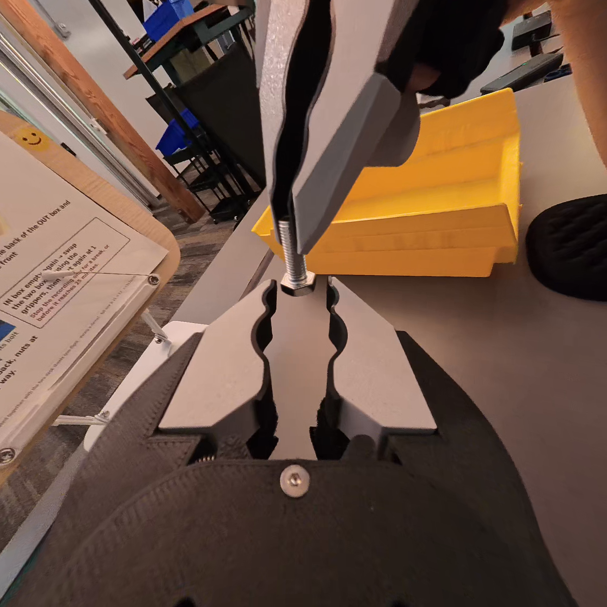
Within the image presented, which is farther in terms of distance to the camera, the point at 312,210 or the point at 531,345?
the point at 531,345

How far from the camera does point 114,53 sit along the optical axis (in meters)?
3.798

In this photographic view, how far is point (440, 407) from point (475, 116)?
1.327 ft

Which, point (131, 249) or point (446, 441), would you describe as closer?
point (446, 441)

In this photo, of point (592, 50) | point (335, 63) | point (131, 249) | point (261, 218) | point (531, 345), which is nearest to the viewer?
point (335, 63)

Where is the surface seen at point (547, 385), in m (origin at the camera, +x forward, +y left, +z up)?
(0.201, -0.192, -0.065)

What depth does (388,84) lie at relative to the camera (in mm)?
73

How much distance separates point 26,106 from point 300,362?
4324 mm

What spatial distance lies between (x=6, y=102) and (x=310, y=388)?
4.456m

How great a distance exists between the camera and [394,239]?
10.65 inches

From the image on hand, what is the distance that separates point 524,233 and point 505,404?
20.3 centimetres

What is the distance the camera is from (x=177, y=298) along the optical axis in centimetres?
203.7

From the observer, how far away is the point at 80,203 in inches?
11.07

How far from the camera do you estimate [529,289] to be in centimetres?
25.1

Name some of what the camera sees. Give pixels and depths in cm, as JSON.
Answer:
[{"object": "bolt", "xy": [293, 254], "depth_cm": 12.0}, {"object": "nut", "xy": [299, 289], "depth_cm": 12.8}]

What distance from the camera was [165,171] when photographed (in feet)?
8.525

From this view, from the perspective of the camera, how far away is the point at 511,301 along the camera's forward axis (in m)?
0.251

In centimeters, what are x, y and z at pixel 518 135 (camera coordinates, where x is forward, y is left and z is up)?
(31.4, -26.5, 20.7)
